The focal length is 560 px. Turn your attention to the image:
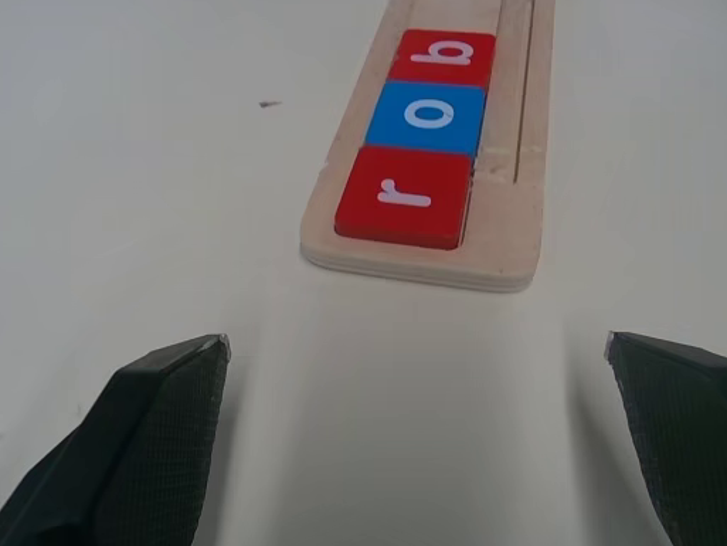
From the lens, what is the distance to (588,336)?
121 millimetres

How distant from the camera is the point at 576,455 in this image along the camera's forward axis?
0.10 metres

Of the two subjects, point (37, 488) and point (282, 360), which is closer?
point (37, 488)

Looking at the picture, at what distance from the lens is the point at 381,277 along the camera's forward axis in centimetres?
13.4

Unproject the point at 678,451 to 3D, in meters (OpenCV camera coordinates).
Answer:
(0.046, 0.026, 0.079)

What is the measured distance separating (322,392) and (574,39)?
15.7 centimetres

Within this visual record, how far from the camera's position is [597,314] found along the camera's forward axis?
124 millimetres

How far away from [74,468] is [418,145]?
111 millimetres

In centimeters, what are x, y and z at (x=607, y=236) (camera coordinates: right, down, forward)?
(6.1, -0.9, 13.9)

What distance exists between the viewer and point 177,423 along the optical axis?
3.11 inches

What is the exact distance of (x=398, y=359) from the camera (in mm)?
121

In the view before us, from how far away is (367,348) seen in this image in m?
0.12

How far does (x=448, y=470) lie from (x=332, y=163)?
0.279 feet

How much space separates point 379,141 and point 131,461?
10.6 cm

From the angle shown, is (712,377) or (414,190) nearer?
(712,377)

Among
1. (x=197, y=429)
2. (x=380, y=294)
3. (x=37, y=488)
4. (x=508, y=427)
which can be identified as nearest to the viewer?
(x=37, y=488)

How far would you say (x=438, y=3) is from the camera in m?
0.21

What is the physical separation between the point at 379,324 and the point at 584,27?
145 mm

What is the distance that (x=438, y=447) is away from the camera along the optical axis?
0.11 m

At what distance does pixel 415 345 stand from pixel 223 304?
1.84 inches

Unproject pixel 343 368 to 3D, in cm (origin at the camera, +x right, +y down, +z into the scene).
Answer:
(-0.4, 2.1, 12.0)

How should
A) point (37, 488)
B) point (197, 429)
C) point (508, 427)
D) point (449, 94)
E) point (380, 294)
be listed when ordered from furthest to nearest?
1. point (449, 94)
2. point (380, 294)
3. point (508, 427)
4. point (197, 429)
5. point (37, 488)
